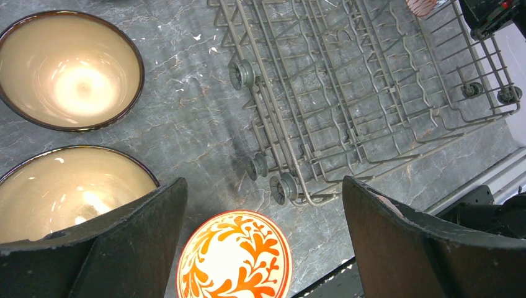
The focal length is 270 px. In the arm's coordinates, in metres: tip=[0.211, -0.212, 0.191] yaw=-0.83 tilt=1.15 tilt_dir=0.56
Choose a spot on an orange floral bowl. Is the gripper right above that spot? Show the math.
Orange floral bowl: at (236, 257)
Where the gripper would land: (207, 199)
Error right in the picture ≈ 0.033 m
Error up in the picture ≈ -0.064 m
Picture right, in the arm's axes = (cos(yaw), sin(yaw)) = (cos(-0.83), sin(-0.83)) = (0.675, -0.738)
Picture up, in the arm's axes = (-sin(yaw), cos(yaw)) = (0.738, 0.675)
Move = error right · picture right + error up · picture up = 0.033 · (0.675, -0.738) + (-0.064) · (0.738, 0.675) = (-0.025, -0.068) m
Target = tip + move = (0.211, -0.212) + (-0.025, -0.068) = (0.186, -0.280) m
Length of the move = √((-0.025)² + (-0.068)²) = 0.072 m
Lined up (within 0.02 m)? 0.072 ≥ 0.02, so no
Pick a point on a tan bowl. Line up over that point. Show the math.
Tan bowl: at (72, 66)
Where the gripper would land: (207, 199)
Error right in the picture ≈ -0.146 m
Error up in the picture ≈ 0.129 m
Picture right, in the arm's axes = (cos(yaw), sin(yaw)) = (cos(-0.83), sin(-0.83)) = (0.675, -0.738)
Picture up, in the arm's axes = (-sin(yaw), cos(yaw)) = (0.738, 0.675)
Move = error right · picture right + error up · picture up = -0.146 · (0.675, -0.738) + 0.129 · (0.738, 0.675) = (-0.003, 0.195) m
Target = tip + move = (0.211, -0.212) + (-0.003, 0.195) = (0.208, -0.017) m
Length of the move = √((-0.003)² + 0.195²) = 0.195 m
Lined up before moving (within 0.02 m)? 0.195 ≥ 0.02, so no
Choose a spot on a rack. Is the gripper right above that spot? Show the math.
Rack: at (364, 77)
Where the gripper would land: (207, 199)
Error right in the picture ≈ 0.247 m
Error up in the picture ≈ 0.201 m
Picture right, in the arm's axes = (cos(yaw), sin(yaw)) = (cos(-0.83), sin(-0.83)) = (0.675, -0.738)
Picture up, in the arm's axes = (-sin(yaw), cos(yaw)) = (0.738, 0.675)
Move = error right · picture right + error up · picture up = 0.247 · (0.675, -0.738) + 0.201 · (0.738, 0.675) = (0.315, -0.047) m
Target = tip + move = (0.211, -0.212) + (0.315, -0.047) = (0.526, -0.259) m
Length of the move = √(0.315² + (-0.047)²) = 0.318 m
Lined up (within 0.02 m)? 0.318 ≥ 0.02, so no
